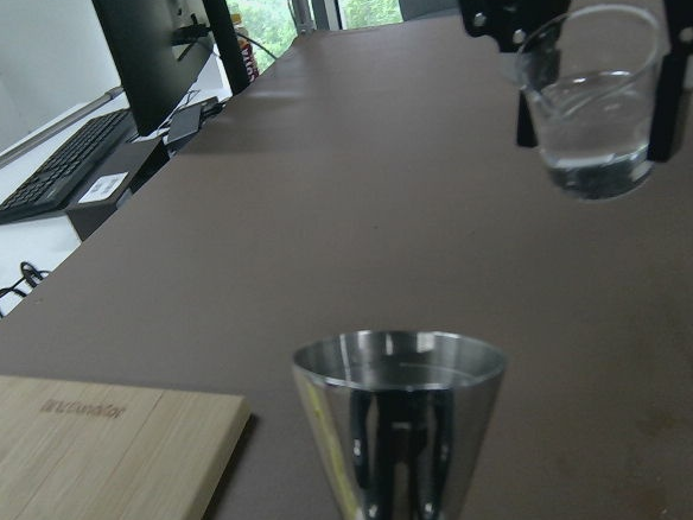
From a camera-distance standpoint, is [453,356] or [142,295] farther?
[142,295]

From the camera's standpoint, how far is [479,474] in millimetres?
314

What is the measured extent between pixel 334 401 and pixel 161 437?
0.288 m

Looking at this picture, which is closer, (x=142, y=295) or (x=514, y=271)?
(x=514, y=271)

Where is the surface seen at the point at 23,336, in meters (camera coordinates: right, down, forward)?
(-0.299, 0.071, 0.512)

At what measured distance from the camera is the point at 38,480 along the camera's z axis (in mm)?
352

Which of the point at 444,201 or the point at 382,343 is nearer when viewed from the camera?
the point at 382,343

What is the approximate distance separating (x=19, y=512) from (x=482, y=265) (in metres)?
0.370

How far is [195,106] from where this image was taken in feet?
3.683

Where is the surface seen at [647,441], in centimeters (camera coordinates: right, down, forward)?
(17.0, 10.3, 31.0)

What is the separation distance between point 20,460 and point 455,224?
39.2cm

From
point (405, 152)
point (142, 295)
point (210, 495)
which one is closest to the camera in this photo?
point (210, 495)

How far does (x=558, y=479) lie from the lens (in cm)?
30.2

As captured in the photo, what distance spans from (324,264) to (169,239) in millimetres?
200

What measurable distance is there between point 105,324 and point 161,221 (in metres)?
0.175

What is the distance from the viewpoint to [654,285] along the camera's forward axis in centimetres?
40.6

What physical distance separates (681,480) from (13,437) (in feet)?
1.382

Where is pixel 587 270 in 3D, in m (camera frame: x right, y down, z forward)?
(0.191, 0.008, 0.435)

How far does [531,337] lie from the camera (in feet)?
1.277

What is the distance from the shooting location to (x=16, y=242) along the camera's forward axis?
0.918 metres

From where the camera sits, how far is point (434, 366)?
0.487 feet

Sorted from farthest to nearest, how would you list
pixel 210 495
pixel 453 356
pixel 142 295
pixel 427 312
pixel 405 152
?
pixel 405 152 → pixel 142 295 → pixel 427 312 → pixel 210 495 → pixel 453 356

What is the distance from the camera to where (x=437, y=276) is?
0.465m
